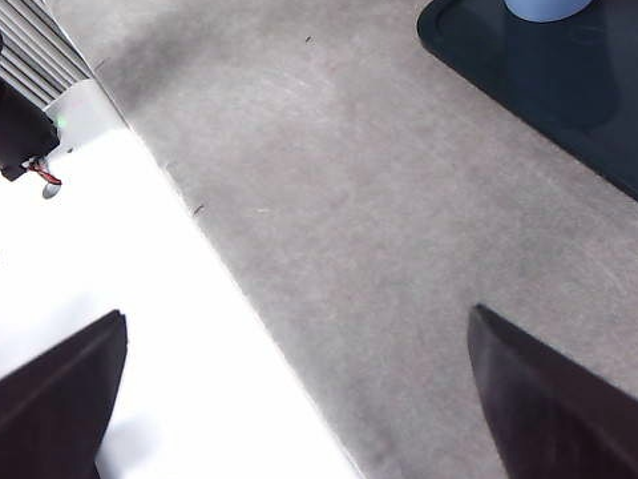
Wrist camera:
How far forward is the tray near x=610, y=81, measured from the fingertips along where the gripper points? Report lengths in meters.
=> 0.228 m
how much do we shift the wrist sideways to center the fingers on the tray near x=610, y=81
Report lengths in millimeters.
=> 175 mm to the right
